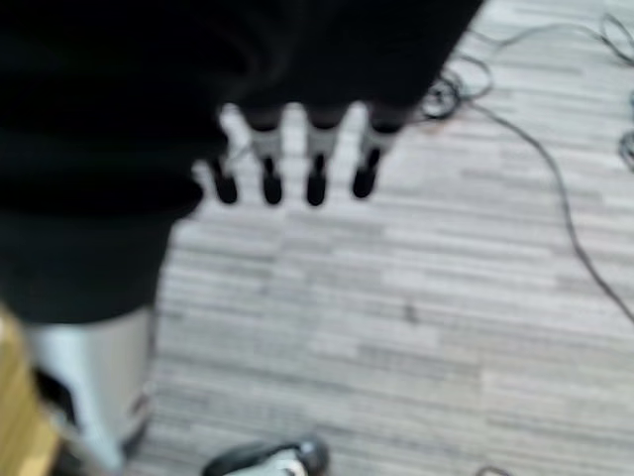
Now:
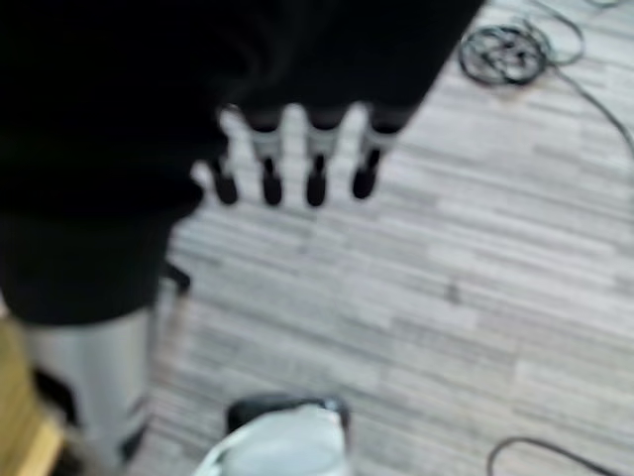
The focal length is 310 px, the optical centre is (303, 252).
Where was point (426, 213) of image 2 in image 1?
[376, 242]
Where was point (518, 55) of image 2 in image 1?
[435, 94]
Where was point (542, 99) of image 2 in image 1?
[462, 129]
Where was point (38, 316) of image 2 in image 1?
on the gripper
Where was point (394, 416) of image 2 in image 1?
[373, 448]
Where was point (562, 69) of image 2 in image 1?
[475, 101]
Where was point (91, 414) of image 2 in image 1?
on the gripper
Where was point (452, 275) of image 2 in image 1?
[407, 296]
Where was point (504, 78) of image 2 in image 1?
[425, 115]
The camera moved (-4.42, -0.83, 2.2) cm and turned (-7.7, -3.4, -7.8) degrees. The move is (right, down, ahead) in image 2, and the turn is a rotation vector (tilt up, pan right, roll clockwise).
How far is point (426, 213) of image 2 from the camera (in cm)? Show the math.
In image 1: (376, 242)
Lens distortion: small
With the camera's turn undone = (376, 242) rotated by (7.7, 3.4, 7.8) degrees = (400, 211)
Parallax in x = 400 − 426 = -26 px
Pixels from centre = 400 − 303 = 97 px
Depth = (focal length × move right − pixels from centre × move ahead) / parallax = (310 × (-4.42) − 97 × 2.2) / (-26) = (-1370.2 − 213.4) / (-26) = -1583.6 / (-26) = 60.9 cm
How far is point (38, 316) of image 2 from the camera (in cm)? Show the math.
In image 1: it moves with the camera, so can't triangulate
Estimated depth ≈ 6.4 cm
